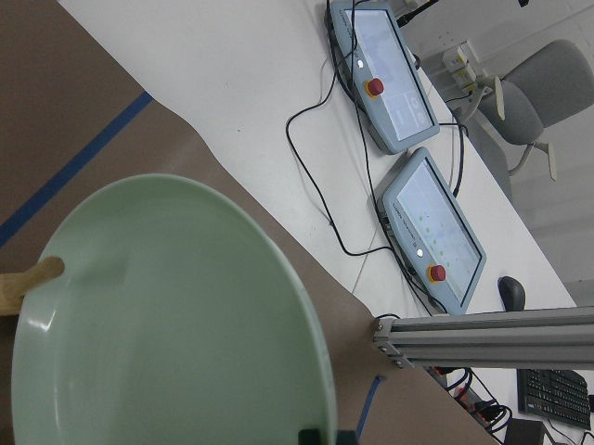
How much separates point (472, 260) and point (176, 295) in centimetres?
81.2

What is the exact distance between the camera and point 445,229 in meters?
0.859

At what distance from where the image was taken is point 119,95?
0.374 metres

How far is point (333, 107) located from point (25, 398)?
2.095 feet

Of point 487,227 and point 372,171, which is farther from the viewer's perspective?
point 487,227

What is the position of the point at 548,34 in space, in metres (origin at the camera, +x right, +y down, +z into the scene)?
(1.163, -0.876, 1.977)

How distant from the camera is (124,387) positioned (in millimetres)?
224

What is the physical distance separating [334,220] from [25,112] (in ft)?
1.504

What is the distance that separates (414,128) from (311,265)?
1.626 feet

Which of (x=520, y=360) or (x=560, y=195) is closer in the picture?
(x=520, y=360)

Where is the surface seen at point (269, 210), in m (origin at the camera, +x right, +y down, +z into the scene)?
(-0.038, -0.019, 0.605)

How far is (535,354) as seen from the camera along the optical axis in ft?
1.335

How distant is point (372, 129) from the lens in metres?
0.801

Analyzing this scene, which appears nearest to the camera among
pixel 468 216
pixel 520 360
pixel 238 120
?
pixel 520 360

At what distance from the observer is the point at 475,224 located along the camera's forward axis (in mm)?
1018

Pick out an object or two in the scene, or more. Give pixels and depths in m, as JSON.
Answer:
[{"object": "aluminium post", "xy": [483, 324], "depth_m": 0.435}]

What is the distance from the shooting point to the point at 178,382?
210 mm

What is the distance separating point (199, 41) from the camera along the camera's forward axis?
1.906 feet
